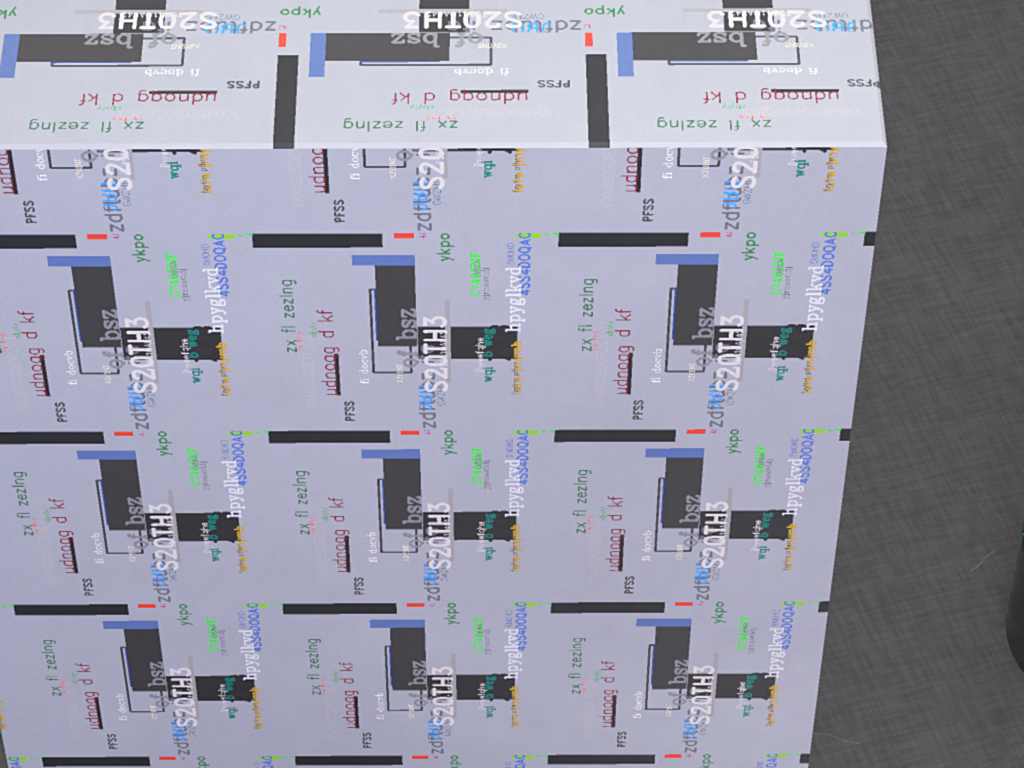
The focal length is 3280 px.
- camera proximity point x=483, y=96 vs point x=1001, y=368: point x=483, y=96
- point x=771, y=345 camera depth: 27.2 in
- measured depth of point x=369, y=379: 27.5 in
- point x=398, y=549 distance from viewpoint: 29.3 in
- point x=771, y=345 ↔ point x=1001, y=368 distance: 12.8 in
- estimated depth of point x=81, y=319: 26.9 in
- depth to point x=570, y=232: 26.2 in
